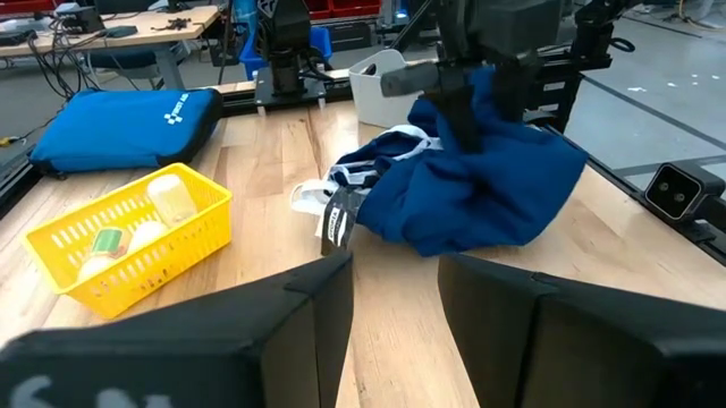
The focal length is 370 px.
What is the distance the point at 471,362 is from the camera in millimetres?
87

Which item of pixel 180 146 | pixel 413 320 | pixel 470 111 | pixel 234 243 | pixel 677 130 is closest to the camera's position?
pixel 413 320

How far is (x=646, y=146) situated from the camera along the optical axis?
1.99 metres

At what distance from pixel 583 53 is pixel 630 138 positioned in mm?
1708

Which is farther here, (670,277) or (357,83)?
(357,83)

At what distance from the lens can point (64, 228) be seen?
343 mm

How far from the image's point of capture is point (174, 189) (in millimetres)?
362

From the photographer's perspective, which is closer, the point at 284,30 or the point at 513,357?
the point at 513,357

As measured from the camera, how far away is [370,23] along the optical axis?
3.34 m

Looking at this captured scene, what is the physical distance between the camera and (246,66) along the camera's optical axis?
5.439 feet

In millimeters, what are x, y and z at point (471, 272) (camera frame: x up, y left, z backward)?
(-15, -25, -86)

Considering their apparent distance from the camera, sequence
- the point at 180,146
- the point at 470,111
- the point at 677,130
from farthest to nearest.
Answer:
the point at 677,130 > the point at 180,146 > the point at 470,111

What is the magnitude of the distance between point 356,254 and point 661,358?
322 mm

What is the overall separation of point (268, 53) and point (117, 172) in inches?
11.63

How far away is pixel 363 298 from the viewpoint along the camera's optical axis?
31.4 cm

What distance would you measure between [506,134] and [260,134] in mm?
390

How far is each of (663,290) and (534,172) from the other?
139 millimetres

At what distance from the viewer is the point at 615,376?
0.04 m

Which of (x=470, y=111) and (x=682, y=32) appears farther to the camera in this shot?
(x=682, y=32)

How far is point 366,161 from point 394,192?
62 mm

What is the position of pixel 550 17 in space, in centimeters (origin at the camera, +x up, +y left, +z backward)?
(13.7, -13.3, -26.2)

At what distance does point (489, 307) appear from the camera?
0.08 metres

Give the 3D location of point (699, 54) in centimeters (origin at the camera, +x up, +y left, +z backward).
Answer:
(125.4, -274.3, -299.6)
